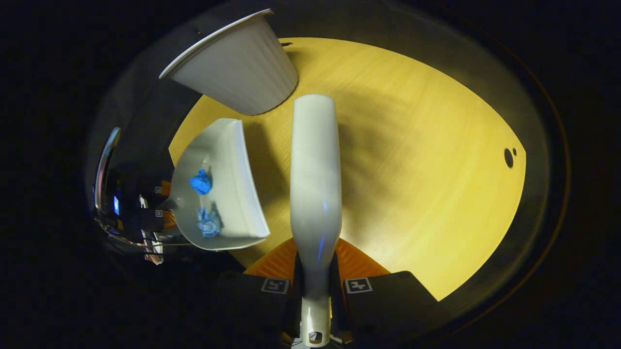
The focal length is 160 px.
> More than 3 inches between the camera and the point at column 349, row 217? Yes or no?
yes
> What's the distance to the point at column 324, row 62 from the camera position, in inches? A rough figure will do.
7
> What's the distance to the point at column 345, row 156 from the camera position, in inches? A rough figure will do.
7
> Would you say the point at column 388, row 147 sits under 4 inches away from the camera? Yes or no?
no
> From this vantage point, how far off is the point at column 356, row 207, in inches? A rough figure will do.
7
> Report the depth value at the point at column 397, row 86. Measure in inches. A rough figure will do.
6
